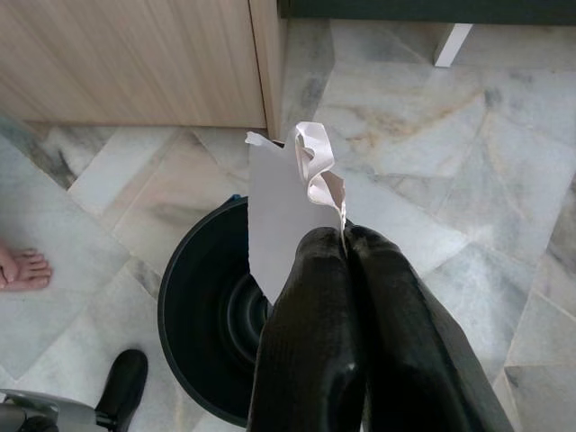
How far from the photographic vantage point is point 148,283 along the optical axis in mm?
756

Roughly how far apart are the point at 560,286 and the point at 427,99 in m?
0.482

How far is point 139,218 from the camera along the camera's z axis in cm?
80.2

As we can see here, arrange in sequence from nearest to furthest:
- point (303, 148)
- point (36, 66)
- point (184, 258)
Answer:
point (303, 148), point (184, 258), point (36, 66)

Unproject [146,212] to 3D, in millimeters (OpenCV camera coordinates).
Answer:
(-308, 1, 805)

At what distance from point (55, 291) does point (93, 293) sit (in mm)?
81

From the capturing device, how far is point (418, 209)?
782 millimetres

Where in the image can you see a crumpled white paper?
(288, 199)

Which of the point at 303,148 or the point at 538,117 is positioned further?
the point at 538,117

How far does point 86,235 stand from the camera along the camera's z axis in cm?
79.4

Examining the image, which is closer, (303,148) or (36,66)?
(303,148)

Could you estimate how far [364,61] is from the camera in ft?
2.911

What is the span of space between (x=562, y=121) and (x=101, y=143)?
3.476ft

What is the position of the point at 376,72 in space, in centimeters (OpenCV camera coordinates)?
(21.6, -33.6, 87.9)

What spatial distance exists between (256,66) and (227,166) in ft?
0.983

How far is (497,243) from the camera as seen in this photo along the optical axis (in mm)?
757

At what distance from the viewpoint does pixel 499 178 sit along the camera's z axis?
795 millimetres

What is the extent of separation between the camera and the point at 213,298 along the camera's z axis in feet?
2.081
